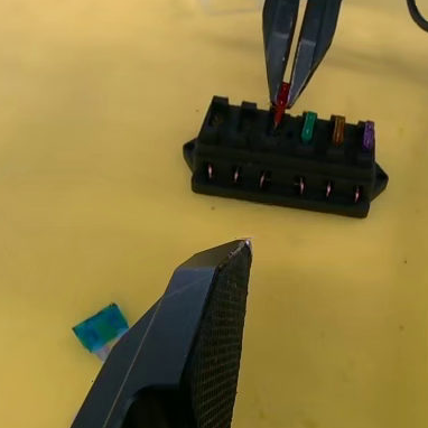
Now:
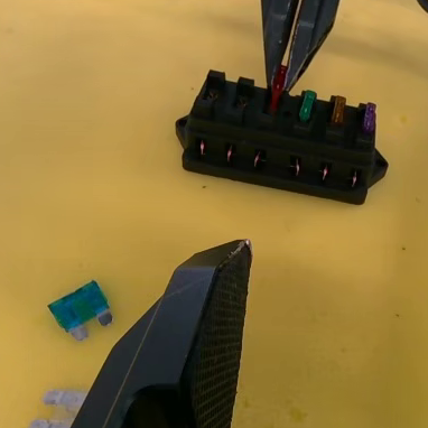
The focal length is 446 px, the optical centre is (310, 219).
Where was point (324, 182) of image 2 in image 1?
[328, 198]
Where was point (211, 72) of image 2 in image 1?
[215, 98]
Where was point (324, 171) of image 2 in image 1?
[327, 189]
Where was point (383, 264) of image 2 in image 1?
[387, 276]
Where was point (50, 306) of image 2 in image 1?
[74, 328]
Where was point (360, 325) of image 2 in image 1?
[366, 336]
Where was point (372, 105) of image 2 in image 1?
[371, 123]
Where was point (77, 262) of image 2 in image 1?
[97, 286]
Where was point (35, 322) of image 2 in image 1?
[61, 344]
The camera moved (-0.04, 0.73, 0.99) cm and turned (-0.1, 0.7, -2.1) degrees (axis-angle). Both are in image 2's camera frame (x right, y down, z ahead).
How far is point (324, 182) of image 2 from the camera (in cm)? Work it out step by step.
Match in image 1: (328, 198)
Lens distortion: small
Without the rotation = (328, 198) rotated by (0.1, -0.7, 2.1) degrees = (323, 198)
Parallax in y = 198 - 182 = 16 px
Pixels from centre = 198 - 219 = -21 px
Depth = (focal length · move down - pixels from centre · move ahead) / parallax = (446 · 0.73 - (-21) · 0.99) / 16 = (325.58 - (-20.79)) / 16 = 346.37 / 16 = 21.6 cm
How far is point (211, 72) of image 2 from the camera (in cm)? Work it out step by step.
Match in image 1: (215, 98)
Lens distortion: small
Without the rotation = (215, 98) rotated by (0.1, -0.7, 2.1) degrees = (214, 93)
Parallax in y = 93 - 72 = 21 px
Pixels from centre = 93 - 219 = -126 px
Depth = (focal length · move down - pixels from centre · move ahead) / parallax = (446 · 0.73 - (-126) · 0.99) / 21 = (325.58 - (-124.74)) / 21 = 450.32 / 21 = 21.4 cm
